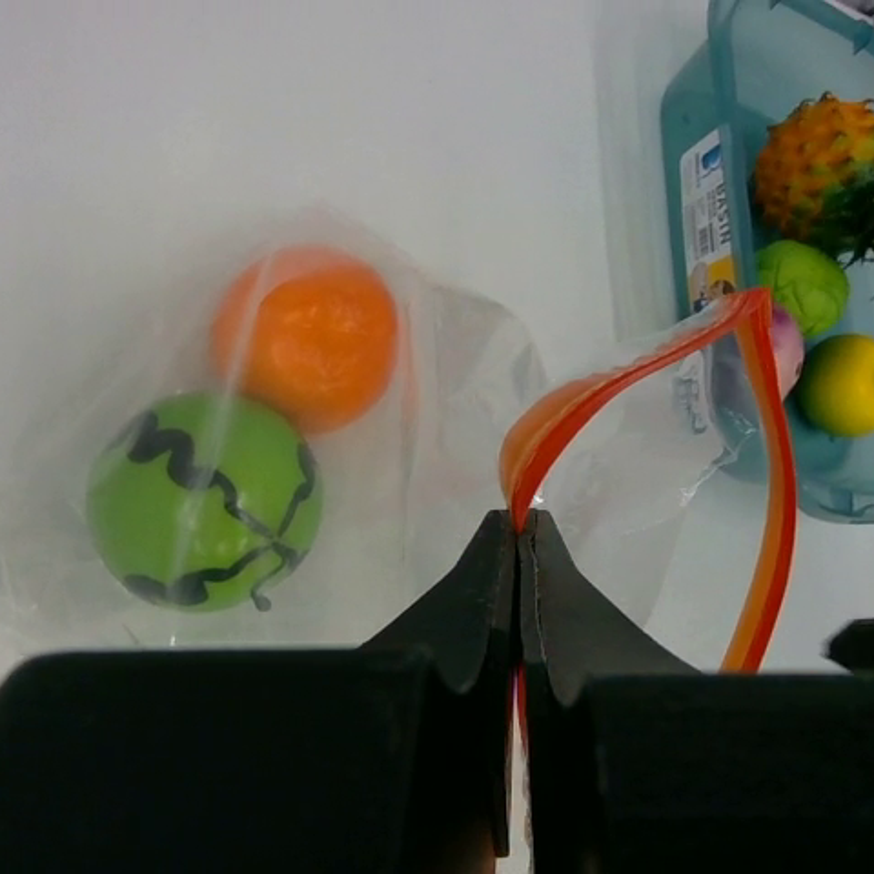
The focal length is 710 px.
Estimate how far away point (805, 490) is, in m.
0.406
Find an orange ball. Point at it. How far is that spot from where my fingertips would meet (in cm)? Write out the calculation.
Where the fingertips would meet: pixel (518, 530), depth ≈ 14.9 cm
Orange ball: pixel (304, 337), depth ≈ 30.4 cm
Forward = object depth - fingertip depth = 30.4 - 14.9 = 15.5 cm
Right of the fingertips ≈ -9.0 cm
Down from the fingertips ≈ -6.2 cm
Total distance = √(forward² + right² + down²) = √(15.5² + (-9.0)² + (-6.2)²) = 19.0 cm
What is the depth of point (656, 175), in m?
0.498
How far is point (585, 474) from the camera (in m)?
0.403
